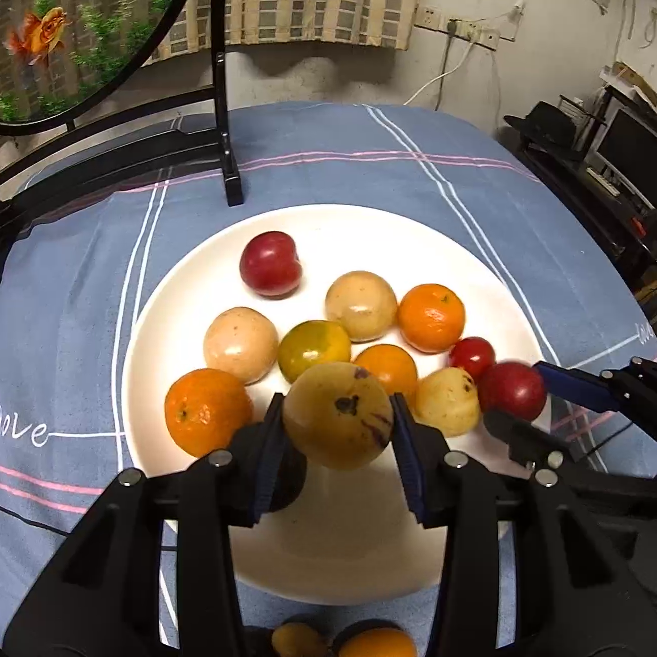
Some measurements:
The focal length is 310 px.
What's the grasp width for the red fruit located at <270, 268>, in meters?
Best guess: 0.038 meters.
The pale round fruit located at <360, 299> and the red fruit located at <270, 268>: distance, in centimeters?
About 5.8 centimeters.
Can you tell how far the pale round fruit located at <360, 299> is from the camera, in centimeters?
Estimated at 18.1 centimeters.
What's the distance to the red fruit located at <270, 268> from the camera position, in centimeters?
About 18.6 centimeters.
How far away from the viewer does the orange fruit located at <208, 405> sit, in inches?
Estimated at 5.0 inches.
